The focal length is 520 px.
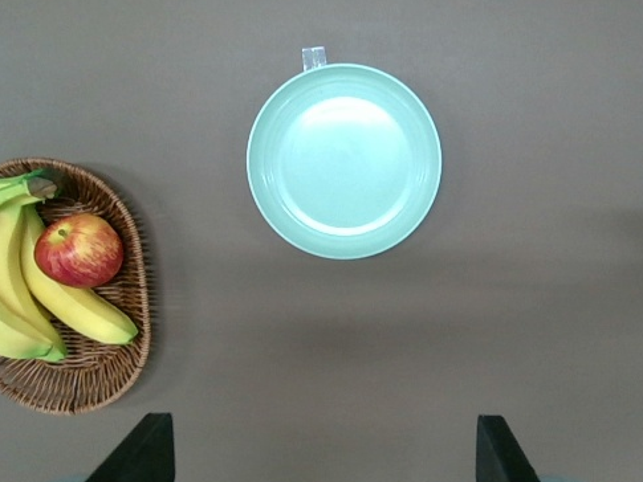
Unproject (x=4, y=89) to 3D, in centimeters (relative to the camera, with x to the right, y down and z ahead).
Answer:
(-33.4, -16.1, 56.2)

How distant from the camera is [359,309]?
0.569 metres

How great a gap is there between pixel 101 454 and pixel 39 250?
268 millimetres

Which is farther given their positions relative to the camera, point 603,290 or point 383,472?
point 383,472

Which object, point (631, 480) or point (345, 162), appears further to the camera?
point (631, 480)

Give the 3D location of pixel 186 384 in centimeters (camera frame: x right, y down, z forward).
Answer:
(-15.4, 16.5, 60.3)

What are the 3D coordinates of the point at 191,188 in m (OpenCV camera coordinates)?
(-0.139, -0.057, 0.563)

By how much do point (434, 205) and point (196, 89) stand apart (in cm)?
27.8

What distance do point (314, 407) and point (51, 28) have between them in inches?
19.53

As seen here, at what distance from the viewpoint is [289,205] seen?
0.546 meters

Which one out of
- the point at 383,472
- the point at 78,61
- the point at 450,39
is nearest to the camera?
the point at 450,39

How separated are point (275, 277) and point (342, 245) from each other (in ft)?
0.283

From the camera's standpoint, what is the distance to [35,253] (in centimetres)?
52.2

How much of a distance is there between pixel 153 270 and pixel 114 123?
16.3 centimetres

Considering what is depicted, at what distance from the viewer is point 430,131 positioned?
510 mm

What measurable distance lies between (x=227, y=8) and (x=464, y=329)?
423 mm

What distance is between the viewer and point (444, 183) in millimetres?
537

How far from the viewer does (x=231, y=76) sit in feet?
1.768

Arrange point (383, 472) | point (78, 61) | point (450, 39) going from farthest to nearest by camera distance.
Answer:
point (383, 472) → point (78, 61) → point (450, 39)

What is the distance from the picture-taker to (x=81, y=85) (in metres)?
0.554

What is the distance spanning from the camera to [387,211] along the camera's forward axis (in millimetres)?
541

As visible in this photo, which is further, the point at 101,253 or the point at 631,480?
the point at 631,480

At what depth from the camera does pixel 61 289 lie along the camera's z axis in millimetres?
543
